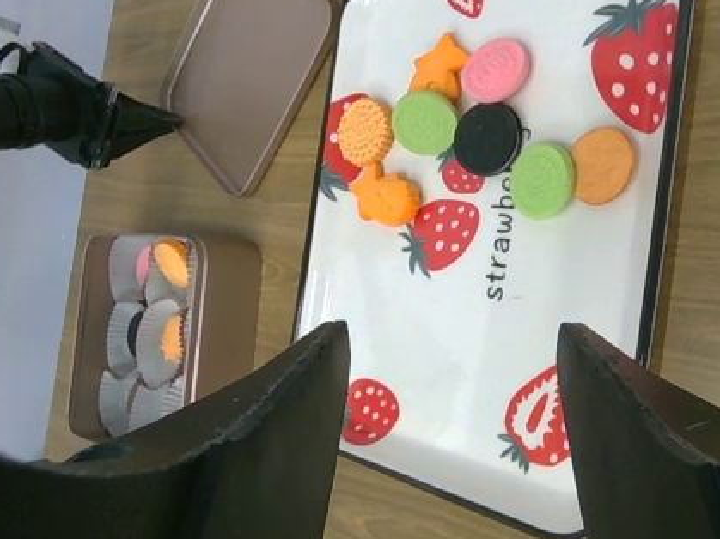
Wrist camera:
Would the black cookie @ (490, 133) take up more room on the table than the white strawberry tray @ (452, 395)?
No.
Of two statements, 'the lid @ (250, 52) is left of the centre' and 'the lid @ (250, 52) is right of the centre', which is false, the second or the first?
The second.
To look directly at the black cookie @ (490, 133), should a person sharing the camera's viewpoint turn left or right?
Right.
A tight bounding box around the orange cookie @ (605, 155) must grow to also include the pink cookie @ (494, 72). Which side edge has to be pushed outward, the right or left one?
Left.
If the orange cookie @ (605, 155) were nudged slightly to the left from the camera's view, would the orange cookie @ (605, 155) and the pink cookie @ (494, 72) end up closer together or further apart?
Closer together.
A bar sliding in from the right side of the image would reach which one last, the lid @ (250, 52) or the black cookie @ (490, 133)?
The lid.
